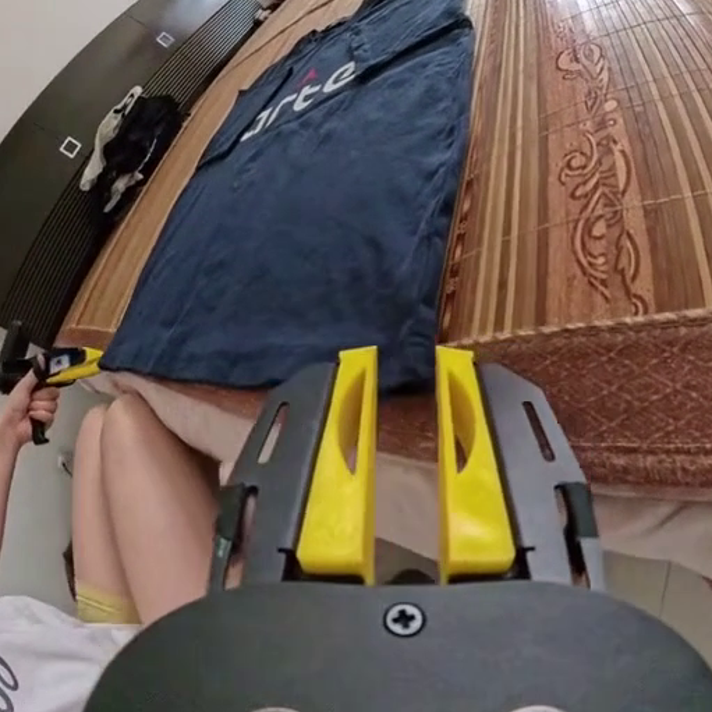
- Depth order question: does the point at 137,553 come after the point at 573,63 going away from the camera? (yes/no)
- Yes
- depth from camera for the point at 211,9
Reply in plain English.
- The point at 211,9 sits about 1627 millimeters away.
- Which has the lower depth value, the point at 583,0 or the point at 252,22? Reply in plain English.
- That would be the point at 583,0.
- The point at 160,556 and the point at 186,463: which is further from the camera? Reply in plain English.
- The more distant is the point at 186,463.
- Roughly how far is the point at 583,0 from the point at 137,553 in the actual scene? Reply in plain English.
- About 796 millimeters.
